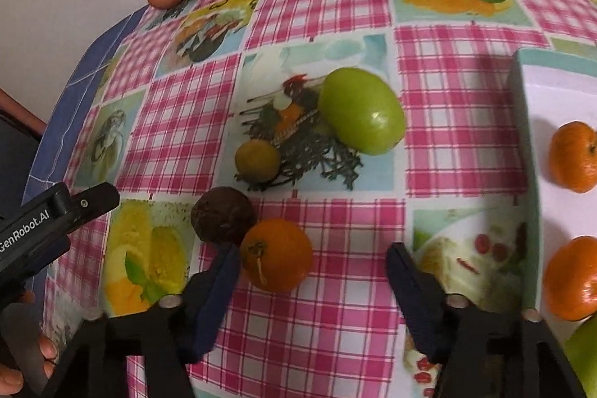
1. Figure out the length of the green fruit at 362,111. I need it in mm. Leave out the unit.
49
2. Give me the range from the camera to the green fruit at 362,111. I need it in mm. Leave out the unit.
126
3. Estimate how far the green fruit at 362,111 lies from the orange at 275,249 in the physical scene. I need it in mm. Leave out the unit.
75
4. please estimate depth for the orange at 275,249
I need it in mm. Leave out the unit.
117
